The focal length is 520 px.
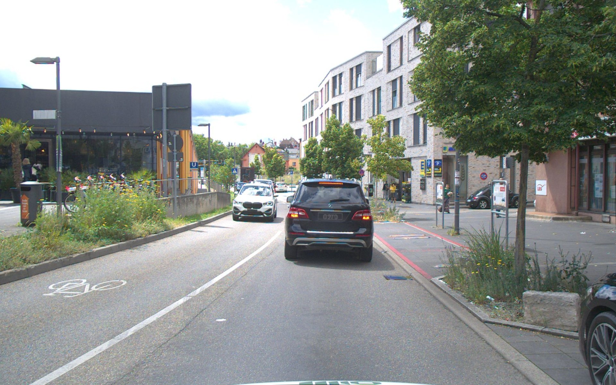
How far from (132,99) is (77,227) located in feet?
35.5

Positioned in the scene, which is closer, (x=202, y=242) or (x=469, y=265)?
(x=469, y=265)

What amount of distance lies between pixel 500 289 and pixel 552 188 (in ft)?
56.4

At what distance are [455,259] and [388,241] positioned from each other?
19.8ft

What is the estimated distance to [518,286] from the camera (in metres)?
6.77

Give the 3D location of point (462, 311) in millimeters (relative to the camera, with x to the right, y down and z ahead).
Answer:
(1917, 1496, 6646)

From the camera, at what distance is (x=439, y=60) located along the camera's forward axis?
23.7 feet

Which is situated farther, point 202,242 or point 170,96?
point 170,96

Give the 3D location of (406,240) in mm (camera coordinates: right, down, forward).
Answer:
(2722, 1418, 15194)

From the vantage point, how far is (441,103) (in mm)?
7512

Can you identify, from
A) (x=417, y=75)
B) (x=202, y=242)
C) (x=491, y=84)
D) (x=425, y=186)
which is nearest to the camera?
(x=491, y=84)

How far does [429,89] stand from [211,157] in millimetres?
22266

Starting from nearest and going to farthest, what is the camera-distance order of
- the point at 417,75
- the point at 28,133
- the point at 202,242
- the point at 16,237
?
1. the point at 417,75
2. the point at 16,237
3. the point at 202,242
4. the point at 28,133

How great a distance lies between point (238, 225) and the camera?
66.6ft

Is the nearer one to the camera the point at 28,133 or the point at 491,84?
the point at 491,84

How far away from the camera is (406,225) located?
810 inches

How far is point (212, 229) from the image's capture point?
18.2 meters

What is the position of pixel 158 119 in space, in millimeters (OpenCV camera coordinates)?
(-6452, -2782, 21583)

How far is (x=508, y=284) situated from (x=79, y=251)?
26.3 feet

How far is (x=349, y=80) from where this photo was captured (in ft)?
192

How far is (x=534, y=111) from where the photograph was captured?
21.2 feet

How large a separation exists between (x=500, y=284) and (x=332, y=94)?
57606mm

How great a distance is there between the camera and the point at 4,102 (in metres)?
21.1
